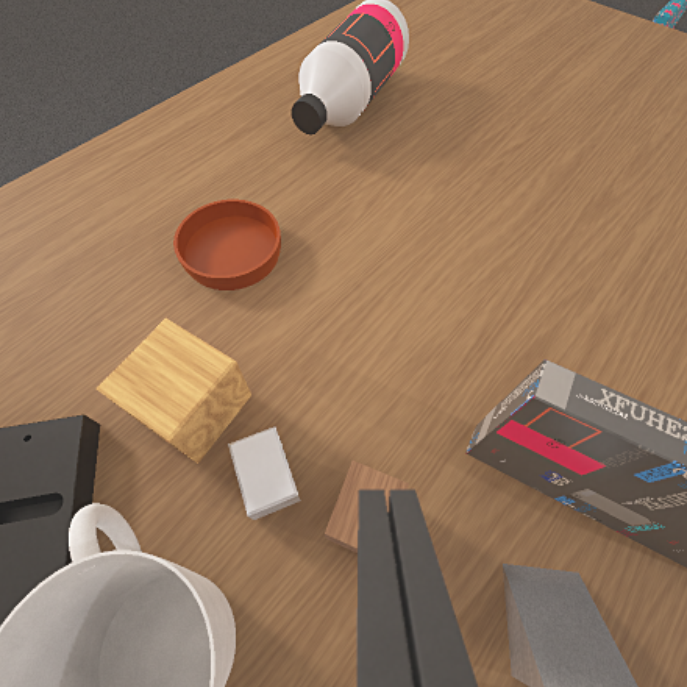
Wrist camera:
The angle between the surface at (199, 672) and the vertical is 90 deg.
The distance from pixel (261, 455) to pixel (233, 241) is 18.4 centimetres.
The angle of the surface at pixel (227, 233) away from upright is 90 deg.
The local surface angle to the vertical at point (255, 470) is 90 deg.
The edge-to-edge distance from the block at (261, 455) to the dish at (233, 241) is 11.9 centimetres.
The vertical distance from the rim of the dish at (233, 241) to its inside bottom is 1.5 centimetres.
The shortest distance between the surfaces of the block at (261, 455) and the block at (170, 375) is 1.5 centimetres.
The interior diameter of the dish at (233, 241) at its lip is 7.7 centimetres.
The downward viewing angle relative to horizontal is 61 deg.
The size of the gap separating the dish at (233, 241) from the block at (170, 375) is 5.7 centimetres.
